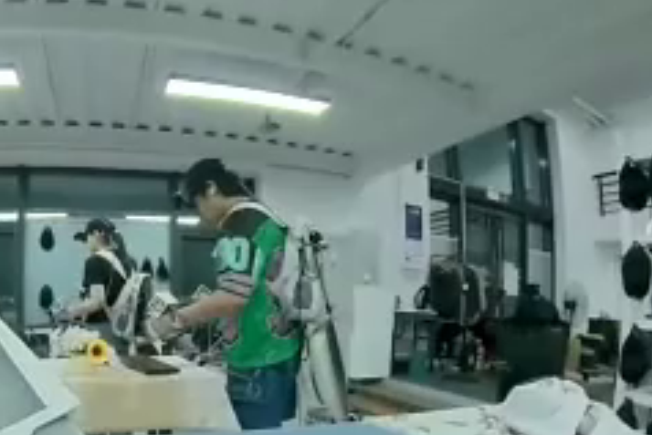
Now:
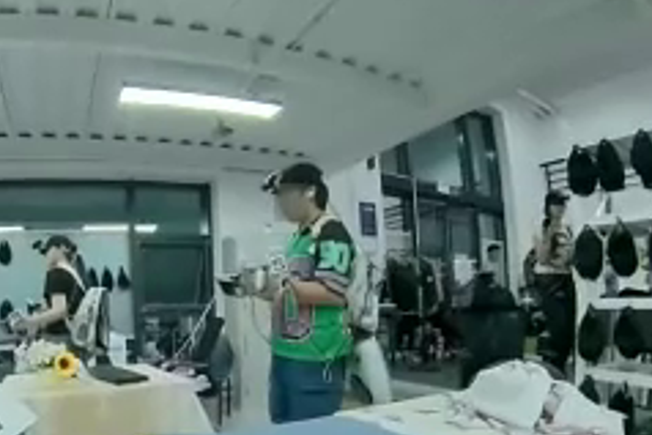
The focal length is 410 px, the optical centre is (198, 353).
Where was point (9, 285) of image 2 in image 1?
[50, 271]
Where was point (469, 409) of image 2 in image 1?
[502, 424]
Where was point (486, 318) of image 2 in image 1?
[527, 331]
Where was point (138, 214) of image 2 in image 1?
[180, 206]
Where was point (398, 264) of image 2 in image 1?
[442, 269]
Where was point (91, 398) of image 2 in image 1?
[120, 386]
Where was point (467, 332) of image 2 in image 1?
[507, 344]
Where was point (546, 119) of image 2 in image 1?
[600, 128]
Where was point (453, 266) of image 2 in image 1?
[499, 275]
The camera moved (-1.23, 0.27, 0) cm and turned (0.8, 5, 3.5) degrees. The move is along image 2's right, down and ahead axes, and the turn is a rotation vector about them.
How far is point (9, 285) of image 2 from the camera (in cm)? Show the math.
Match in image 1: (50, 271)
Lens distortion: too large to triangulate
Depth ≈ 407.0 cm
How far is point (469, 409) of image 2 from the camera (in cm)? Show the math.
Match in image 1: (502, 424)
Lens distortion: too large to triangulate
Depth ≈ 108.1 cm
